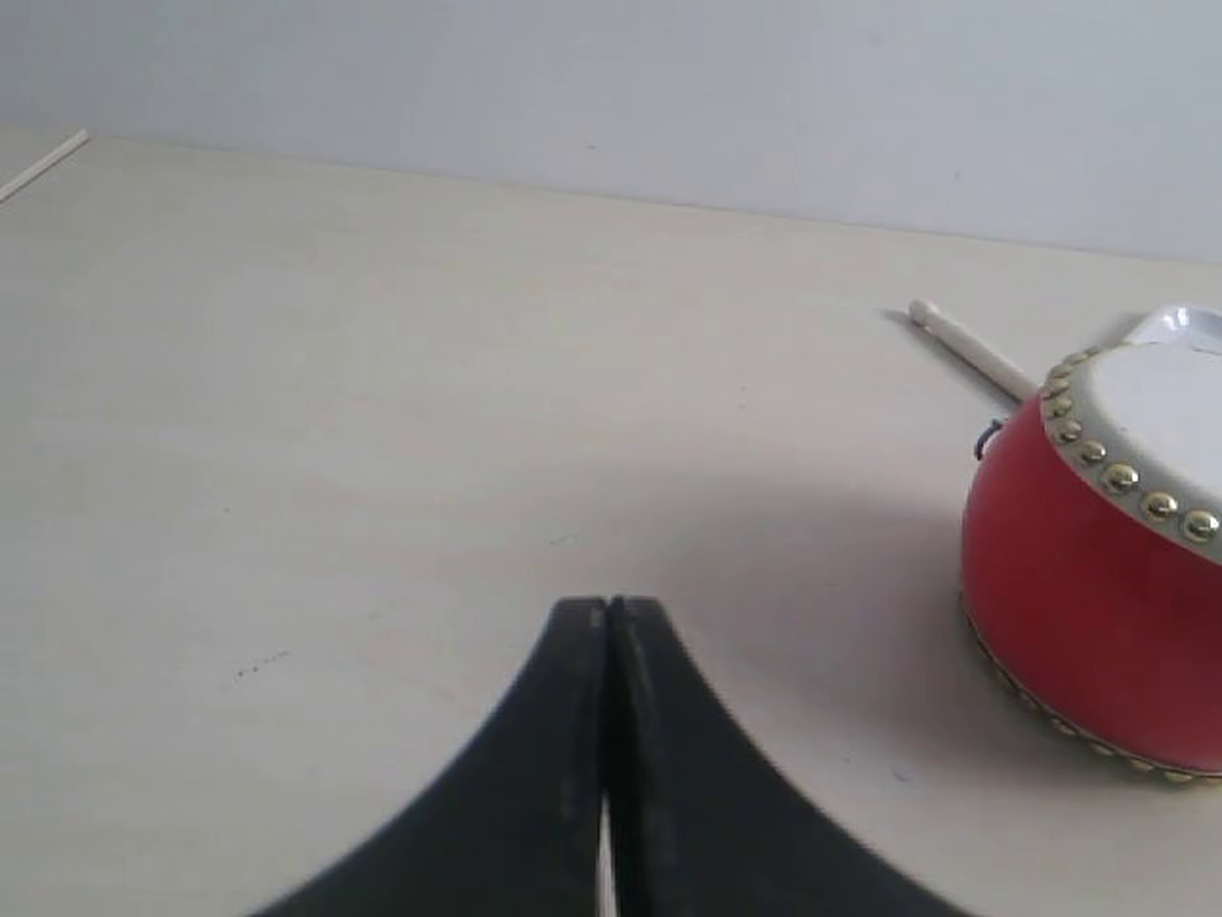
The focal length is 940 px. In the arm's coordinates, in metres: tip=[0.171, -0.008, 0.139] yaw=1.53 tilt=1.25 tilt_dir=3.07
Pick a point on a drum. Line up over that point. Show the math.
Drum: at (1093, 543)
Going straight down, the gripper lands: below the image
Gap right in the image ≈ 0.155 m
Gap up in the image ≈ 0.126 m
Image right, in the arm's axes = (cos(yaw), sin(yaw)) = (cos(1.53), sin(1.53)) = (0.041, 0.999)
Image up, in the arm's axes = (-sin(yaw), cos(yaw)) = (-0.999, 0.041)
Move = gap right × image right + gap up × image up = 0.155 × (0.041, 0.999) + 0.126 × (-0.999, 0.041) = (-0.120, 0.160) m
Goal = tip + move = (0.171, -0.008) + (-0.120, 0.160) = (0.051, 0.152) m
Length of the move = √((-0.120)² + 0.160²) = 0.200 m
Lined up before moving (within 0.02 m)? 0.200 ≥ 0.02, so no
